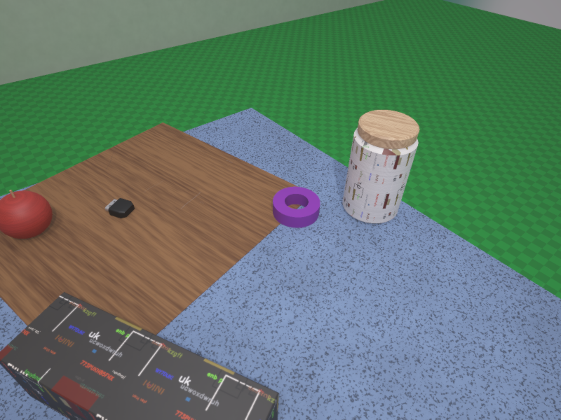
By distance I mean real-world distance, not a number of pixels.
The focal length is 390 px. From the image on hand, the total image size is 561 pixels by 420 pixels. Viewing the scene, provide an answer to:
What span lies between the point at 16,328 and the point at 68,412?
0.446ft

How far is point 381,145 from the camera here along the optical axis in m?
0.440

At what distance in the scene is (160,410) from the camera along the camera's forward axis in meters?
0.270

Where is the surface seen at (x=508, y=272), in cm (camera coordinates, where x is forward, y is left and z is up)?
(46.4, -27.1, -7.5)

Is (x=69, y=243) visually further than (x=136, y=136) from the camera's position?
No

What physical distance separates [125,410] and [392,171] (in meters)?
0.356

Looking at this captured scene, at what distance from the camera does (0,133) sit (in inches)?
83.07

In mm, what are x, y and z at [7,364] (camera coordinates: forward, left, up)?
(292, 205, -116)

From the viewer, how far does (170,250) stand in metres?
0.476

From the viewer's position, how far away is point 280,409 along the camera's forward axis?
13.44 inches

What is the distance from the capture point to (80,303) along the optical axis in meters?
0.333

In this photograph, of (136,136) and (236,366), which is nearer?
(236,366)

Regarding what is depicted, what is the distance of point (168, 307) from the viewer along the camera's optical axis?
41.5 cm

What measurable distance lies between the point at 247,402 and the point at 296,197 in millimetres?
308

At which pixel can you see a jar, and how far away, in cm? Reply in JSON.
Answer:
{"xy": [379, 165], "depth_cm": 45.4}

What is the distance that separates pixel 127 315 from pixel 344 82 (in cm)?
258.6

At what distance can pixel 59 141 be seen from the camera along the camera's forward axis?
6.783 feet

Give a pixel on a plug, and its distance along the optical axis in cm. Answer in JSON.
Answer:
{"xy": [120, 208], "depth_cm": 51.2}

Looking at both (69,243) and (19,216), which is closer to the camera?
(19,216)
